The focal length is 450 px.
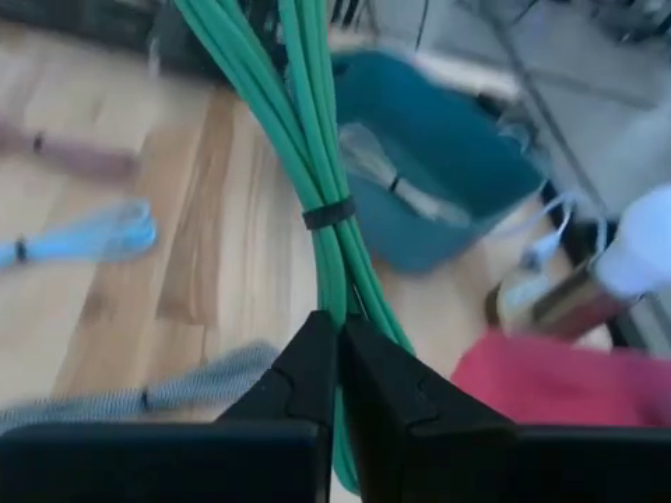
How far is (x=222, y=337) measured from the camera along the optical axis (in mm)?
284

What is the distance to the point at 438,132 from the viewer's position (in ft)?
1.407

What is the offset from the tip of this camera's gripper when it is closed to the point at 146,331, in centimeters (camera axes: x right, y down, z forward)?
(-11.6, 3.0, 15.9)

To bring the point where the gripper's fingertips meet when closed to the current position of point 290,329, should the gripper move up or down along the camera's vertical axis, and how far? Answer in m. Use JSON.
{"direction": "down", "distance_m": 0.033}

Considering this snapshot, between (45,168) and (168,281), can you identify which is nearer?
(168,281)

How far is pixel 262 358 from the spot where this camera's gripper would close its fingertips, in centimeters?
17.7

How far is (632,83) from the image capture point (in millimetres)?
3589

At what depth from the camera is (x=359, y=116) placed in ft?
1.526

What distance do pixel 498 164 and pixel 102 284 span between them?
0.325m

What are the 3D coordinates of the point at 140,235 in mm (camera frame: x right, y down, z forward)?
(-135, -11, 305)

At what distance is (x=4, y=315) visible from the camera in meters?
0.246

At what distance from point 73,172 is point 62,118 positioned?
65 millimetres

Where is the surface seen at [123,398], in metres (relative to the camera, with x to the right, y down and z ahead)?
(-0.113, 0.079, 0.232)

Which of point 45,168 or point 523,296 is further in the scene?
point 523,296

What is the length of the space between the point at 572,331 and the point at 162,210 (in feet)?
1.020

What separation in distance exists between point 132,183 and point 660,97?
167.06 inches

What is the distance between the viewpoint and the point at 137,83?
412 mm

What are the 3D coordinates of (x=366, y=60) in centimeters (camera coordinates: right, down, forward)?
(2.9, -18.0, 43.4)

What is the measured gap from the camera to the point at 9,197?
293mm

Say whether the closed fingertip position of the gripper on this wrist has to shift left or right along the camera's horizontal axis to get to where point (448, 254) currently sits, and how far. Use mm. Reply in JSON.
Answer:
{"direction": "right", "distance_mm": 83}

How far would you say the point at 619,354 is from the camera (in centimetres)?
29.2

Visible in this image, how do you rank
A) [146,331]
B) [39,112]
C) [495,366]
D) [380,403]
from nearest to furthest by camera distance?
[380,403] → [146,331] → [495,366] → [39,112]

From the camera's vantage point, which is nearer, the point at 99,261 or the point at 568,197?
the point at 99,261

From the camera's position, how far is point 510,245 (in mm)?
431

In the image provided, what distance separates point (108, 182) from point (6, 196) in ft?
0.222

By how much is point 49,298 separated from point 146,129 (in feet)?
0.581

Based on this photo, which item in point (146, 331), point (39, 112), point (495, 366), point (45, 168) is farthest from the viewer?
point (39, 112)
